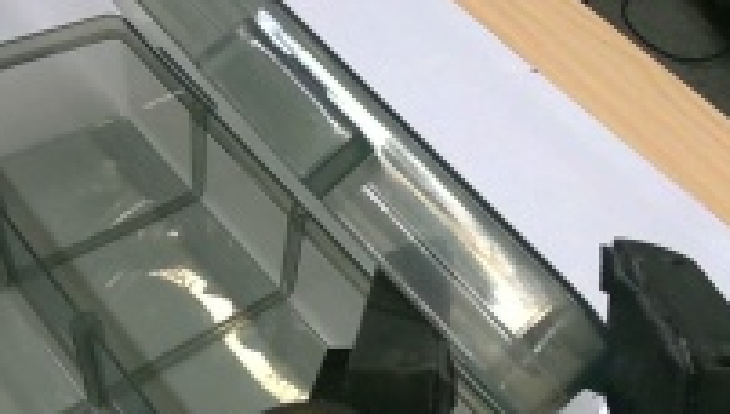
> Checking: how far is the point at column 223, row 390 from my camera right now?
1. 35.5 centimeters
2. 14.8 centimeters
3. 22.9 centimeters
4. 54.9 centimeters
3
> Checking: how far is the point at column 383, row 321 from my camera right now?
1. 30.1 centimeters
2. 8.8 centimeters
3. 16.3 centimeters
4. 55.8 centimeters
2
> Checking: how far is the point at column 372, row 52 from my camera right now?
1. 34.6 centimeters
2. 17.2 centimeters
1
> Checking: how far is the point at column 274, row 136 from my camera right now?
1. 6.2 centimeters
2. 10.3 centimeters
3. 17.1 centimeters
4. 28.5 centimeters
2
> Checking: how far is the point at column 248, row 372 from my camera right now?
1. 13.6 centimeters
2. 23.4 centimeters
2
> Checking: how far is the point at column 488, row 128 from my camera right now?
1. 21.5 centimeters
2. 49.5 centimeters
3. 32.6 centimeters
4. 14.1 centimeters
3
